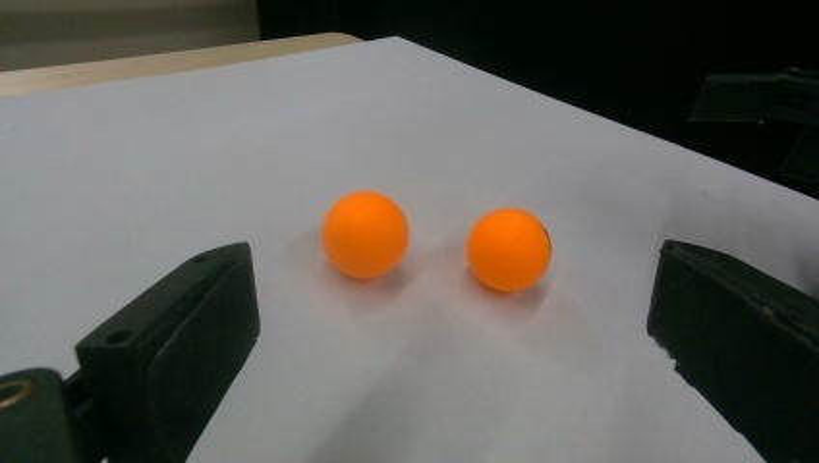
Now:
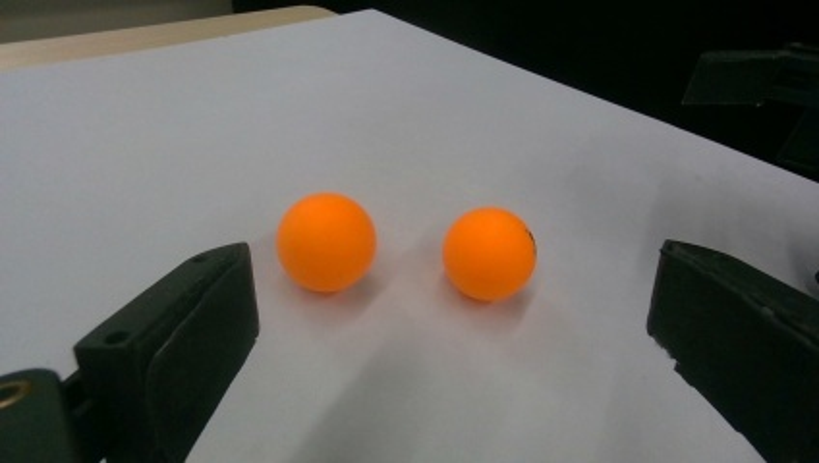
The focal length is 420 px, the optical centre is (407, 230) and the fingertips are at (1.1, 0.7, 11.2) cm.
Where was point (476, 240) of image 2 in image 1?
[498, 237]
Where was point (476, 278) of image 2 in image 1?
[496, 271]
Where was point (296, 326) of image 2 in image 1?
[334, 309]
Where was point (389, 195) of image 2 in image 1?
[416, 200]
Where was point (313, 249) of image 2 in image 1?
[356, 239]
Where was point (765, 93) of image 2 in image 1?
[766, 112]
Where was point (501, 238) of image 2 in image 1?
[520, 235]
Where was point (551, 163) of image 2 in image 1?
[565, 175]
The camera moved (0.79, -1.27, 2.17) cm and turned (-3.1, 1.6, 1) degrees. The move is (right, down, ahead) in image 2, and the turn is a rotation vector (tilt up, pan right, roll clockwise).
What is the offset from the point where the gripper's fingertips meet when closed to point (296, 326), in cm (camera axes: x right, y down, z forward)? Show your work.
Match in image 1: (334, 309)
Lens distortion: small
Without the rotation = (334, 309) rotated by (3.1, -1.6, -1) degrees = (324, 287)
Disparity in y = 287 - 326 = -39 px
Pixels from centre = 287 - 230 = 57 px
Depth = (focal length * move down - pixels from centre * move ahead) / disparity = (420 * (-1.27) - 57 * 2.17) / (-39) = (-533.4 - 123.69) / (-39) = -657.09 / (-39) = 16.8 cm
Right of the camera = (x - centre x) * depth / focal length = (296 - 407) * 16.8 / 420 = -4.4 cm
Down from the camera = (y - centre y) * depth / focal length = (326 - 230) * 16.8 / 420 = 3.8 cm
Offset = (right, down, depth) - fingertips = (-4.4, 3.8, 16.8) - (1.1, 0.7, 11.2) = (-5.5, 3.1, 5.6) cm
Between the fingers? no
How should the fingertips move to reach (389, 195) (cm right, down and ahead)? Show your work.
Match in image 1: (416, 200)
Lens distortion: small
Without the rotation = (416, 200) rotated by (3.1, -1.6, -1) degrees = (404, 177)
Disparity in y = 177 - 195 = -18 px
Pixels from centre = 177 - 230 = -53 px
Depth = (focal length * move down - pixels from centre * move ahead) / disparity = (420 * (-1.27) - (-53) * 2.17) / (-18) = (-533.4 - (-115.01)) / (-18) = -418.39 / (-18) = 23.2 cm
Right of the camera = (x - centre x) * depth / focal length = (389 - 407) * 23.2 / 420 = -1.0 cm
Down from the camera = (y - centre y) * depth / focal length = (195 - 230) * 23.2 / 420 = -1.9 cm
Offset = (right, down, depth) - fingertips = (-1.0, -1.9, 23.2) - (1.1, 0.7, 11.2) = (-2.1, -2.6, 12.0) cm
Between the fingers? no
